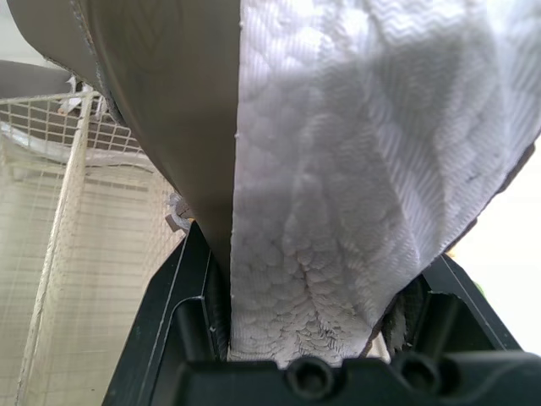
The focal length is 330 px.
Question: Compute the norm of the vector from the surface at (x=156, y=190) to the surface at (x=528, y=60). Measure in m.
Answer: roughly 0.39 m

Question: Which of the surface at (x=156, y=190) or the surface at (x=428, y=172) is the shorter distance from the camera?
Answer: the surface at (x=428, y=172)

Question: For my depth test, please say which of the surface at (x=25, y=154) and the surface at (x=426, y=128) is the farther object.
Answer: the surface at (x=25, y=154)

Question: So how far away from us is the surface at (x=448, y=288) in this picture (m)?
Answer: roughly 0.06 m

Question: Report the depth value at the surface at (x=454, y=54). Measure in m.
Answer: roughly 0.06 m

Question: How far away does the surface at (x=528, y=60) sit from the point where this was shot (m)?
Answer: roughly 0.06 m

